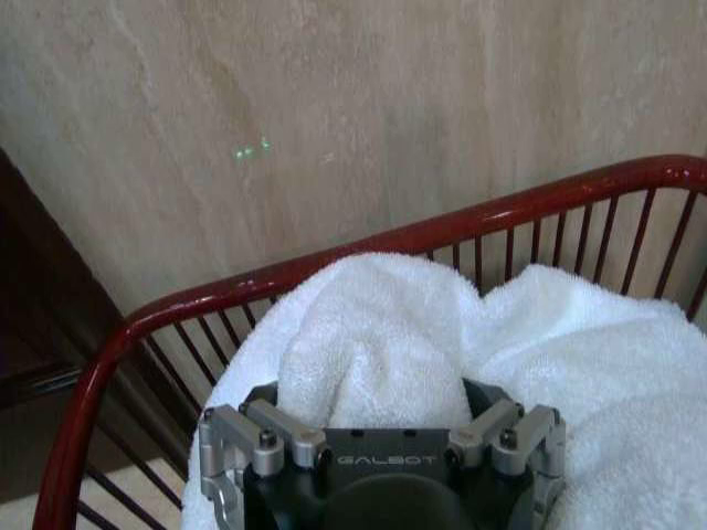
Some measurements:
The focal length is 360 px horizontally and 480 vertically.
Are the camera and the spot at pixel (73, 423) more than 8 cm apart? yes
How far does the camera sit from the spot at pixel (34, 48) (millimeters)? 213 mm
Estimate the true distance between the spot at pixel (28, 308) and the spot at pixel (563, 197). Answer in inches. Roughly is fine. 15 in
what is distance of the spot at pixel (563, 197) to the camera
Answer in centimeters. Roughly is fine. 24 cm
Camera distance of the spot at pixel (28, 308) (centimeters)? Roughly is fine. 26 cm
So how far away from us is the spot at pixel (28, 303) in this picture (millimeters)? 264 mm
